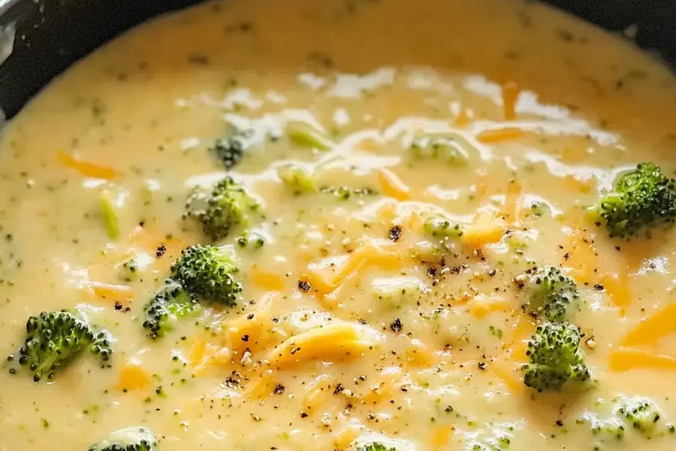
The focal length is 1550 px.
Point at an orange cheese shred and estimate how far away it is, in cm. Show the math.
Pixel: (320, 345)
Edges: (265, 356), (368, 338)
Span in the image = sqrt((368 - 265)^2 + (356 - 338)^2) = 105 px
Real span ≈ 3.0 cm
Depth = focal length * real span / span in the image = 1550 * 3.0 / 105 = 44.3 cm
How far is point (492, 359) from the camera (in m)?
0.45
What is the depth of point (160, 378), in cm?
45.0
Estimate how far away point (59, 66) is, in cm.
53.0
